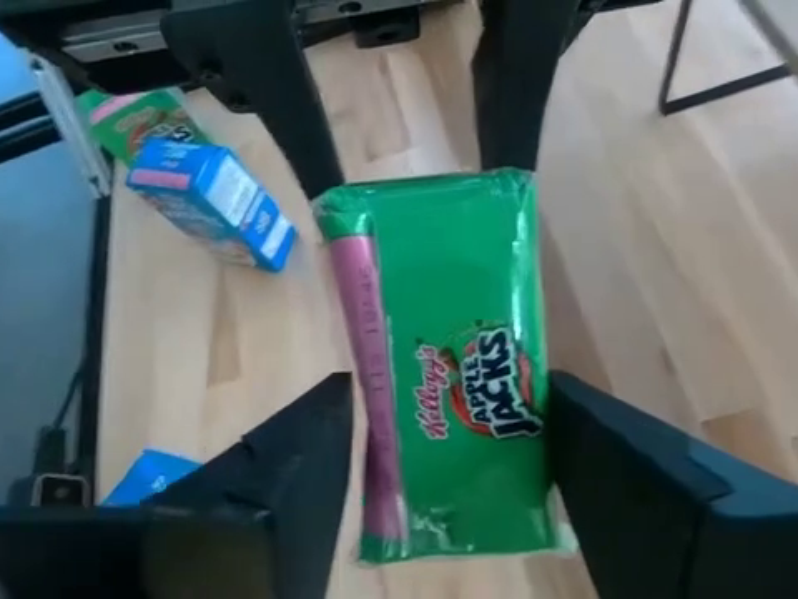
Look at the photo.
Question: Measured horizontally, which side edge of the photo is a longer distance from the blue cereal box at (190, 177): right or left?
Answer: Right

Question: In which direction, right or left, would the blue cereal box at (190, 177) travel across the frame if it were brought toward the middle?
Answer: Right

